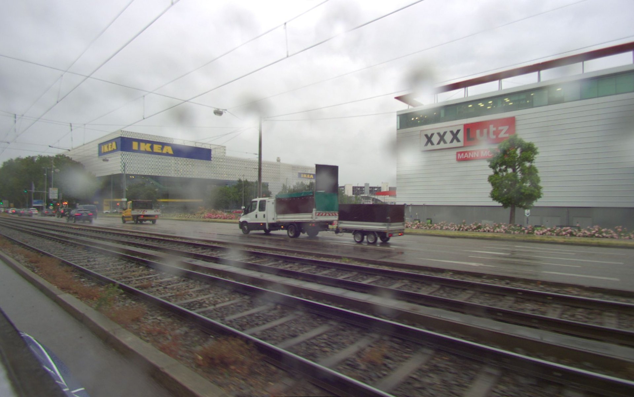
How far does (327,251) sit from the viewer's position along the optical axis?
17090 millimetres

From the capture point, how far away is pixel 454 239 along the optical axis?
54.3 ft

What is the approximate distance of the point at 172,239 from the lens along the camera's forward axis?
16.3 meters

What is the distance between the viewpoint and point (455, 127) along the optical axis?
67.0 m

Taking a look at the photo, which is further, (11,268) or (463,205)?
(463,205)

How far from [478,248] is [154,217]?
3014 centimetres

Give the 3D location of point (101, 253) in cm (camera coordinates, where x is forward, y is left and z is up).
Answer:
(1161, 742, -191)

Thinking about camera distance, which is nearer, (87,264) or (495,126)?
(87,264)

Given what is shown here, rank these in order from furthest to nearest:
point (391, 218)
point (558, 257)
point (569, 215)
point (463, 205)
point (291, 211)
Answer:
point (463, 205), point (569, 215), point (291, 211), point (391, 218), point (558, 257)

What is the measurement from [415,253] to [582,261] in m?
4.53

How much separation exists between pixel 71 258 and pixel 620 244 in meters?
21.6

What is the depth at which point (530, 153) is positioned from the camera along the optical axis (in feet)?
73.2

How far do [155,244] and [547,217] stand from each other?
209ft

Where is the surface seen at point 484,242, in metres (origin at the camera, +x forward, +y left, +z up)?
(15.03, -7.86, -1.97)

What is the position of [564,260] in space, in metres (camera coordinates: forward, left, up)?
(9.48, -7.25, -1.76)

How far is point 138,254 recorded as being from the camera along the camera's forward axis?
11.0m

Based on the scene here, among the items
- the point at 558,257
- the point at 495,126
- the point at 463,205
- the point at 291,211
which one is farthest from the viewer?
the point at 463,205

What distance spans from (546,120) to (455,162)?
1631 centimetres

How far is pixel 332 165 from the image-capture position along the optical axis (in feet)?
99.1

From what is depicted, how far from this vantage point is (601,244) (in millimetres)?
14665

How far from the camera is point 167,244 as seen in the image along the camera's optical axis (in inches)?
566

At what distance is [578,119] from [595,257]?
58102mm

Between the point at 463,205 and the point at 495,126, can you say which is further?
the point at 463,205
